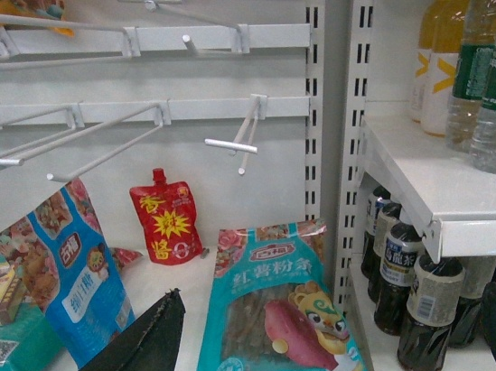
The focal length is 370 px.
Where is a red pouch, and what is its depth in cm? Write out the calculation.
Pixel: (165, 208)
Edges: (141, 224), (195, 207)
Span in the image = sqrt((195 - 141)**2 + (224 - 207)**2) = 57 px
Physical span ~ 9.4 cm
Distance from the camera = focal length * physical span / span in the image = 370 * 9.4 / 57 = 61.0 cm
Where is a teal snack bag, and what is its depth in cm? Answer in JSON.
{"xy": [55, 247], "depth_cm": 36.5}
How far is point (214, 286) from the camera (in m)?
0.565
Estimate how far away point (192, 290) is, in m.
0.589
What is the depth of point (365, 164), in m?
0.576
